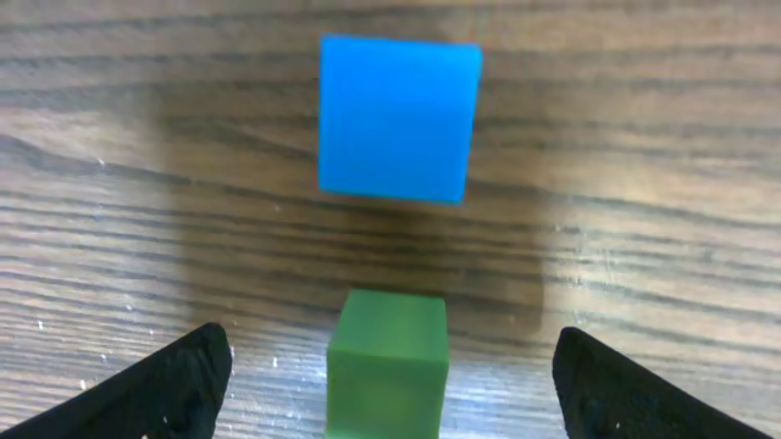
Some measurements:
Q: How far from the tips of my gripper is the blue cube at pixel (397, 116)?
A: 58 millimetres
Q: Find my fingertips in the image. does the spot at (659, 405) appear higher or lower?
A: lower
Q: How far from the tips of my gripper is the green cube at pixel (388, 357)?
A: 16 millimetres
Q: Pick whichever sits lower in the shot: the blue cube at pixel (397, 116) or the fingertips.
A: the fingertips
